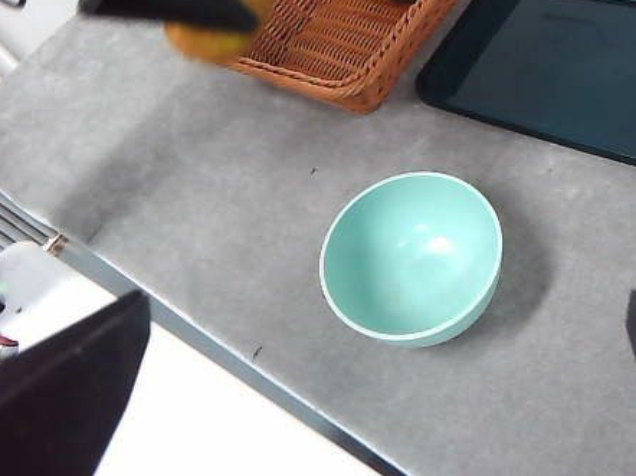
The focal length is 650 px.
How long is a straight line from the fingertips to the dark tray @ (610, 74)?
My estimate: 435 mm.
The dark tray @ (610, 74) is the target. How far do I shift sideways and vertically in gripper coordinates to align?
You'd move 174 mm right and 54 mm down.
